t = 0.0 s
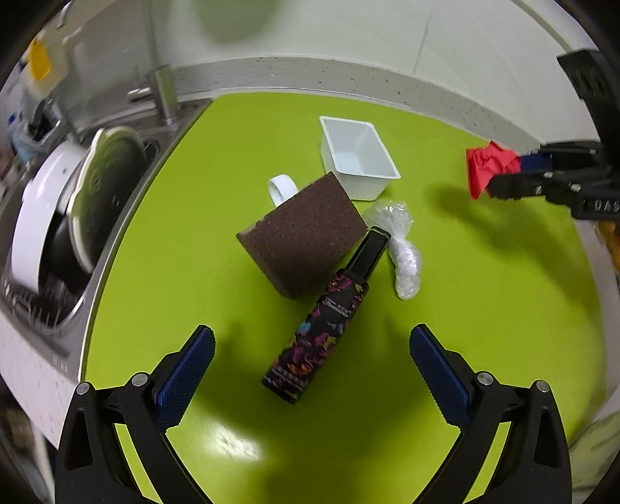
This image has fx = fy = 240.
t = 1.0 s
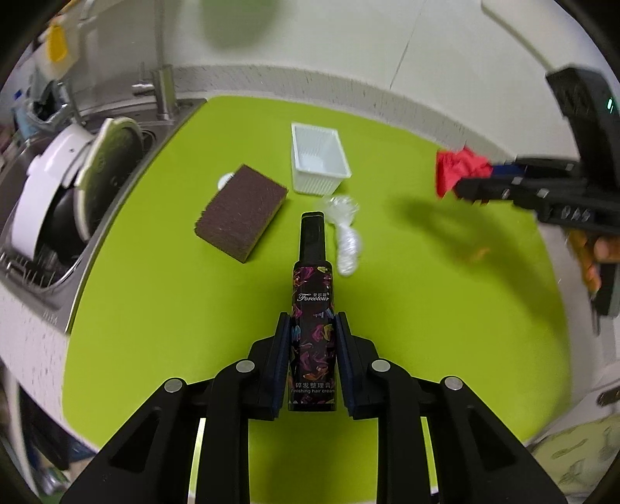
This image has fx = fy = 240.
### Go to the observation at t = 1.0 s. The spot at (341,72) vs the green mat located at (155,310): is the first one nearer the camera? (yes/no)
No

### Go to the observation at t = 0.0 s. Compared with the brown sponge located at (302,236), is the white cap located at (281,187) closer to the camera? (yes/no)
No

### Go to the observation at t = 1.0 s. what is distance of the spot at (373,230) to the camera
About 23.2 cm

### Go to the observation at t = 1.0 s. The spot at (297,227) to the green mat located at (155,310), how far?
About 14.3 cm

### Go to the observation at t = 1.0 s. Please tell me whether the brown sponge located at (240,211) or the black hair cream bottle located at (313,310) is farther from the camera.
The brown sponge

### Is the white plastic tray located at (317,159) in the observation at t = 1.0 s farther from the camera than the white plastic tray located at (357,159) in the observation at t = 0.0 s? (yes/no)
Yes

